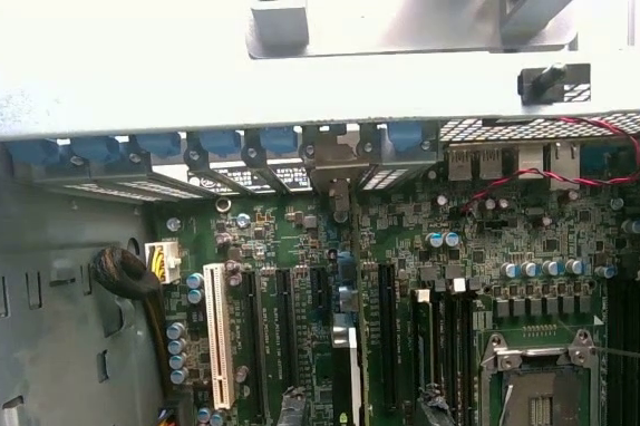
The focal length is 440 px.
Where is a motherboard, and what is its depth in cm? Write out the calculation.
Position in the image: (465, 279)
Opposite edges: (176, 386), (606, 302)
Size in pixels = sqrt((606 - 176)**2 + (386 - 302)**2) = 438 px
Actual size ~ 27.4 cm
Depth = focal length * actual size / size in pixels = 440 * 27.4 / 438 = 27.5 cm
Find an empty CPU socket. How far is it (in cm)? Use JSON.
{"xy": [537, 407], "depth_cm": 27.8}
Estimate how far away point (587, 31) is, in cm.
27.7
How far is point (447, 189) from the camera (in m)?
0.264
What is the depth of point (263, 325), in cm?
26.8
